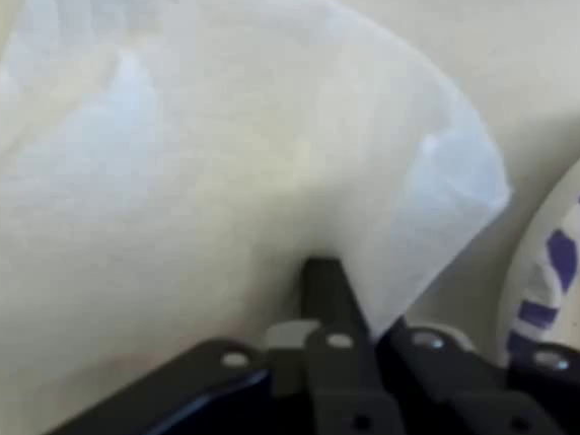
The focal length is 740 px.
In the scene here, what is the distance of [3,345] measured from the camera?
0.489 ft

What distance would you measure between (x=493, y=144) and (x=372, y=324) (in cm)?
5.4

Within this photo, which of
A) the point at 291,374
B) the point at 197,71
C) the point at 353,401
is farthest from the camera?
the point at 197,71

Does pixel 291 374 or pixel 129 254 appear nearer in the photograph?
pixel 291 374

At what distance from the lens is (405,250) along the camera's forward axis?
0.159 meters

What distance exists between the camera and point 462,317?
198mm

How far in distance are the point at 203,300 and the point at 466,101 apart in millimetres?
72

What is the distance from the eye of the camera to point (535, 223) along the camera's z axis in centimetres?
18.0

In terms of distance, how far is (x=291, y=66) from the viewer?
0.500ft

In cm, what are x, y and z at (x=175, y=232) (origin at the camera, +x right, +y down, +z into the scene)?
(-2.4, 0.3, 15.5)

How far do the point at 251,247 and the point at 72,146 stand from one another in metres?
0.045

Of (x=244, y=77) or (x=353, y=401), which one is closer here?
(x=353, y=401)

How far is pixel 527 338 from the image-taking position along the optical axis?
164 millimetres

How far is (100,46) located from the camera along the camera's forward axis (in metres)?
0.137

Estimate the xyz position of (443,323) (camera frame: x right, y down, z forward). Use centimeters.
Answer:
(3.9, 2.7, 19.6)

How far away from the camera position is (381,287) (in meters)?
0.154

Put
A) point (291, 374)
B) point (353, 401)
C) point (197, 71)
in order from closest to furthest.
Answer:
point (353, 401) → point (291, 374) → point (197, 71)

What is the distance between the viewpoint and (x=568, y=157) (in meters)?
0.193

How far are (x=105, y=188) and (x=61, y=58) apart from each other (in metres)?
0.027

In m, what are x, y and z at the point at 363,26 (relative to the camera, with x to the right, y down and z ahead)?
(0.015, -0.039, 0.156)

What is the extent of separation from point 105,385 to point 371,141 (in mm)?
79

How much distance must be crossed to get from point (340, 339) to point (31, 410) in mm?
74

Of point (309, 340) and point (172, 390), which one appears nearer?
point (172, 390)
